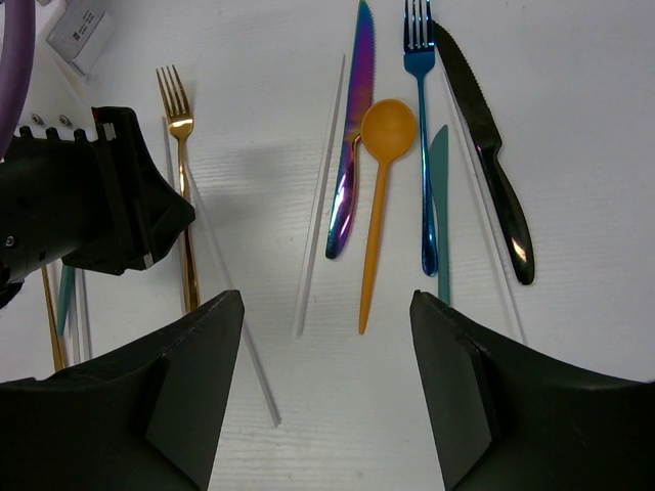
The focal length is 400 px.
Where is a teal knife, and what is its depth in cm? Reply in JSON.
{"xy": [440, 143], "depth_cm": 30.3}
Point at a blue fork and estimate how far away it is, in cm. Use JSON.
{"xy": [420, 36], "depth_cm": 31.1}
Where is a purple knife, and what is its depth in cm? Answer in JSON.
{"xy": [362, 69], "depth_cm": 32.2}
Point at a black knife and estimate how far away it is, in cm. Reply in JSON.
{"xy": [469, 97], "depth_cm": 30.0}
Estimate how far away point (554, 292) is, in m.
0.276
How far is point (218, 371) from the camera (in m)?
0.119
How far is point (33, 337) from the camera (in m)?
0.364
